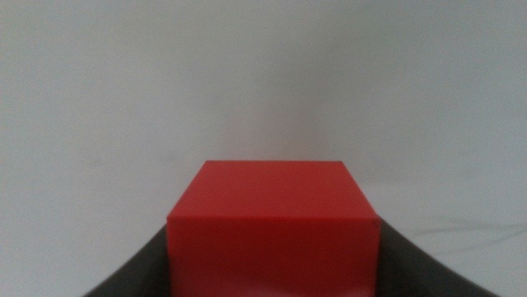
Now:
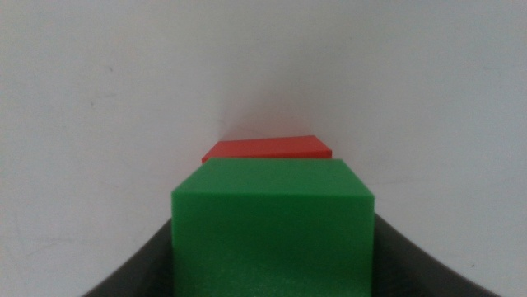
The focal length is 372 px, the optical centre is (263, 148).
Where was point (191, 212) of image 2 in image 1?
moved
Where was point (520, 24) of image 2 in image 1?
out of view
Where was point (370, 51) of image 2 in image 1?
out of view
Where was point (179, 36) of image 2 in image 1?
out of view
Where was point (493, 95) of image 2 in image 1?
out of view
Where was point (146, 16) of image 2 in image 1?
out of view
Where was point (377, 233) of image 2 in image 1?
on the gripper
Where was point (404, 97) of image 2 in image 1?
out of view
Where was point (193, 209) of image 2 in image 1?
moved
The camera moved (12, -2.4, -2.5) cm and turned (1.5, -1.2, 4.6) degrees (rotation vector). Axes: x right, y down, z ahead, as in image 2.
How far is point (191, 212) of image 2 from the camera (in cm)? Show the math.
Same point in image 1: it moved, so can't triangulate
Estimated depth ~ 9.9 cm
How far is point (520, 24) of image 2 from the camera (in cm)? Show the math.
Same point in image 1: out of view, so can't triangulate
Estimated depth ~ 18.9 cm
